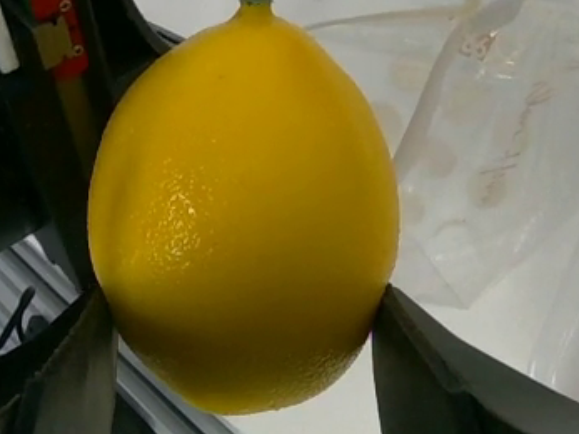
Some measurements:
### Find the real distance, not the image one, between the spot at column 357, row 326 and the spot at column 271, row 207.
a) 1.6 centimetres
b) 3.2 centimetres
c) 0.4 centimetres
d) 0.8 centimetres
b

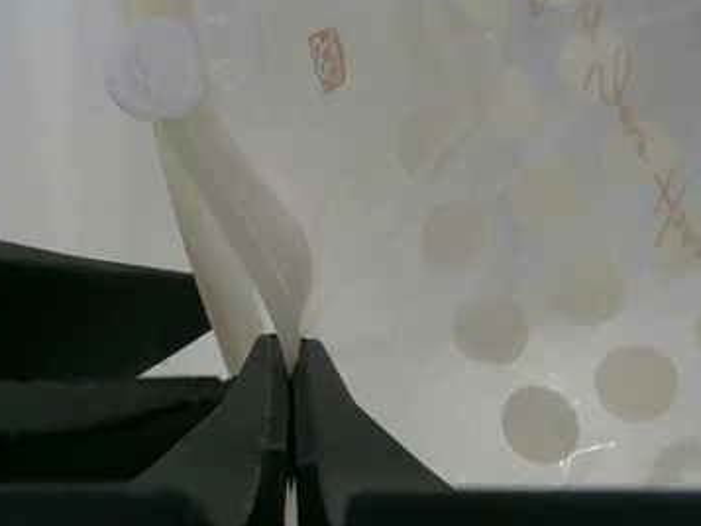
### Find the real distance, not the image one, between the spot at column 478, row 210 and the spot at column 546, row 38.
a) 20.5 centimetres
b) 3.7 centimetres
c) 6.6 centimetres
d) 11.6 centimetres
c

